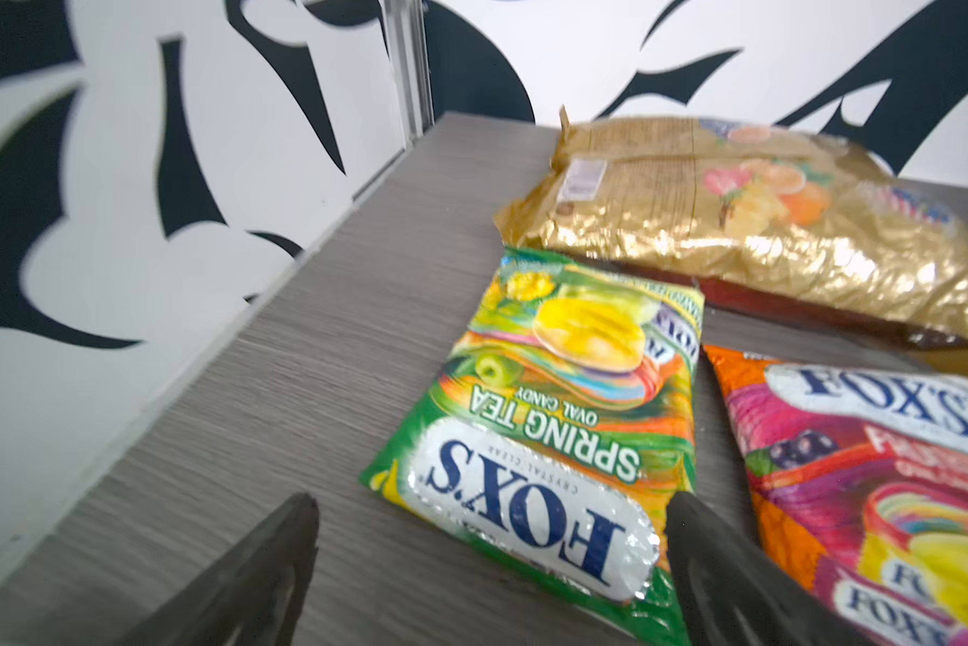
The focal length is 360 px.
tcp to the gold packet at column 766, row 213 along the approach axis, how far
[centimetres] Leave out the unit. Answer: 13.5
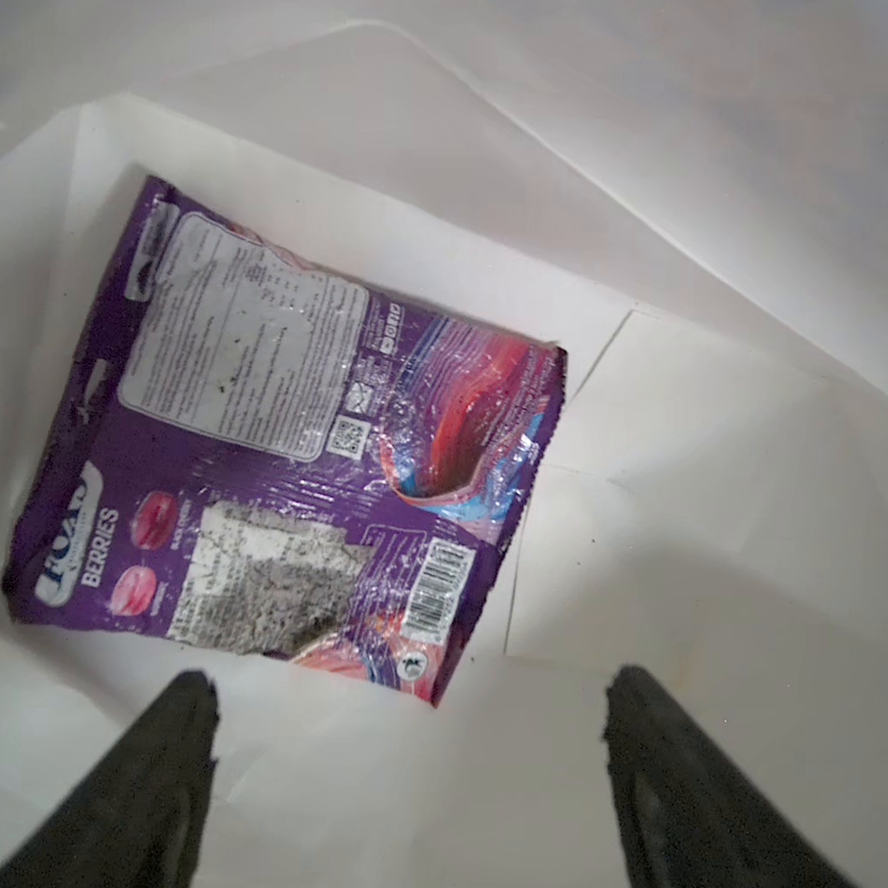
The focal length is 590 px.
tcp to the purple packet along the approach axis, how far
[centimetres] Leave out the unit. Answer: 11.4
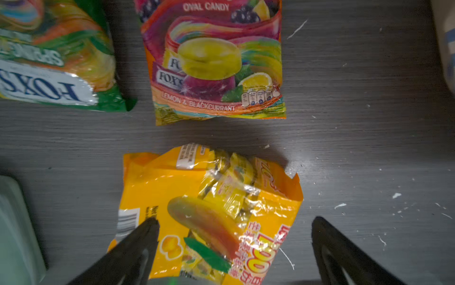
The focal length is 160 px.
tcp to the orange-yellow candy packet at column 223, row 202 along the approach axis, how far
[centimetres] Leave out the unit. Answer: 3.6
